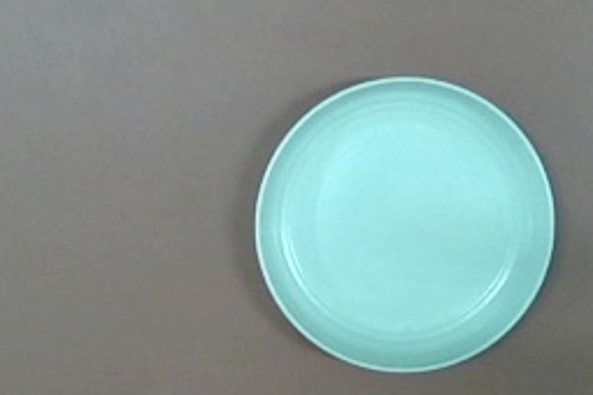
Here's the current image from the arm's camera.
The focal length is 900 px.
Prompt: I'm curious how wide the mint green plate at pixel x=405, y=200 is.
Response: Something like 19.9 cm.

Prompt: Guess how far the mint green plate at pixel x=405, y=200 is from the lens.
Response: Roughly 62.4 cm.

